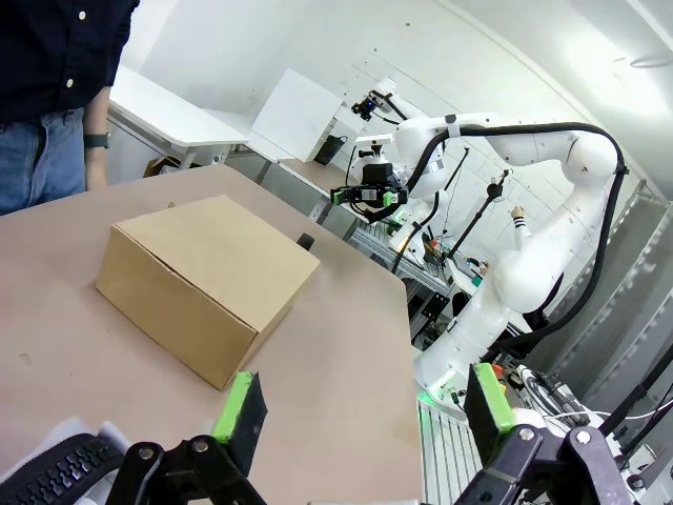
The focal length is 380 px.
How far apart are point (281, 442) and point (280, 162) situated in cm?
170.1

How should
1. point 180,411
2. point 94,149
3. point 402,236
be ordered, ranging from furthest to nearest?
point 402,236
point 94,149
point 180,411

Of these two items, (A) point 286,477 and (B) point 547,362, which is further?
(B) point 547,362

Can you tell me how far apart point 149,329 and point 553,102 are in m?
3.574

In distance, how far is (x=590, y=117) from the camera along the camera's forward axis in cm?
278.6

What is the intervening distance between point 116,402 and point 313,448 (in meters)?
0.199

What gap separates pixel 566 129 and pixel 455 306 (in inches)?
66.64

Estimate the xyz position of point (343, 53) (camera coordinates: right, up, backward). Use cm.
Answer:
(5.1, 174.2, -291.8)

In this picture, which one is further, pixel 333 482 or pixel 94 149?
pixel 94 149

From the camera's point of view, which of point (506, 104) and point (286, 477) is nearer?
point (286, 477)

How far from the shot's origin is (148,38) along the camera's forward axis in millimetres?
1451

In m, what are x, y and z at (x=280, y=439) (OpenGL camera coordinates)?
(-0.056, -0.178, -0.344)

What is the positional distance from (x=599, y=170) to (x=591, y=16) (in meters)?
1.953

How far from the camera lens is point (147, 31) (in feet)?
4.703

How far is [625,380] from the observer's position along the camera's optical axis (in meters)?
2.196

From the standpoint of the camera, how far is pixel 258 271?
1.361 ft

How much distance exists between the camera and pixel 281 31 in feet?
8.849

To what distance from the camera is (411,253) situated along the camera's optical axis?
1.960 metres

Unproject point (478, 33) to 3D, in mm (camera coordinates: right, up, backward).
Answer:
(1227, 1950, -2741)

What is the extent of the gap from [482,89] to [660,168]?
189.7 centimetres

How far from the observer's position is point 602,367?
8.241 ft

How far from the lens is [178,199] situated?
2.103ft

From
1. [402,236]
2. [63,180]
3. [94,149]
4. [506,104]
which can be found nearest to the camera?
[63,180]
